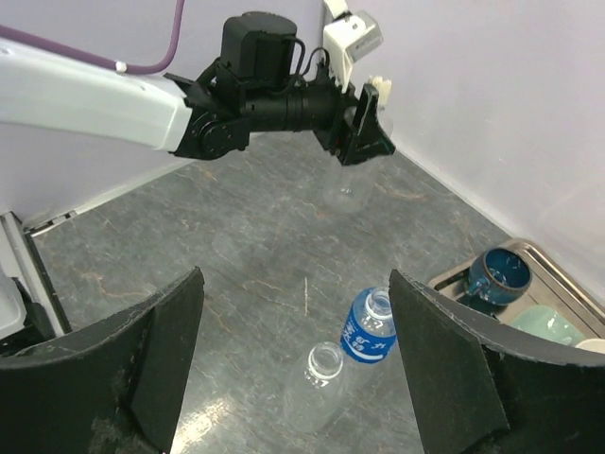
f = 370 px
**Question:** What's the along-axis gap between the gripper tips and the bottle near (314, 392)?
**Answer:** The bottle near (314, 392) is 3 cm ahead.

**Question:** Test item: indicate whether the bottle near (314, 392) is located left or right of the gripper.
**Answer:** It's right for the bottle near (314, 392).

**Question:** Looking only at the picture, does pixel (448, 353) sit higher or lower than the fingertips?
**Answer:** Pixel (448, 353) is lower in the picture.

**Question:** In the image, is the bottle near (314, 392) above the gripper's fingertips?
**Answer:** No.

